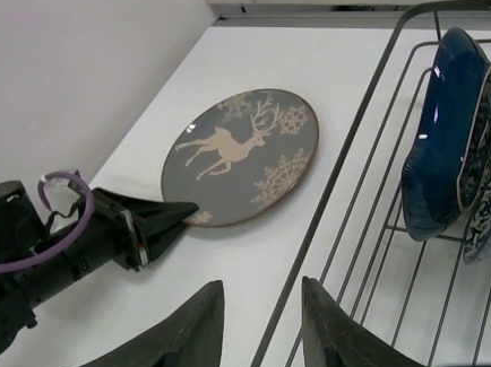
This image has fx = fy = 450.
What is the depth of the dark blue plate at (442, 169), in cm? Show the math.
True size ≈ 14.4 cm
Opposite edges: (423, 239), (479, 47)
Size in pixels = √((479 − 423)² + (239 − 47)²) = 200 px
Depth = focal length × true size / size in pixels = 450 × 14.4 / 200 = 32.4 cm
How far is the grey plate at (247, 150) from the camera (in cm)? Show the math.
True size ≈ 18.9 cm
Opposite edges: (189, 201), (305, 100)
Size in pixels = √((305 − 189)² + (201 − 100)²) = 154 px
Depth = focal length × true size / size in pixels = 450 × 18.9 / 154 = 55.2 cm
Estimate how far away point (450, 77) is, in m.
0.303
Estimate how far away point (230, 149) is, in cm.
57.3
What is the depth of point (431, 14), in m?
0.568
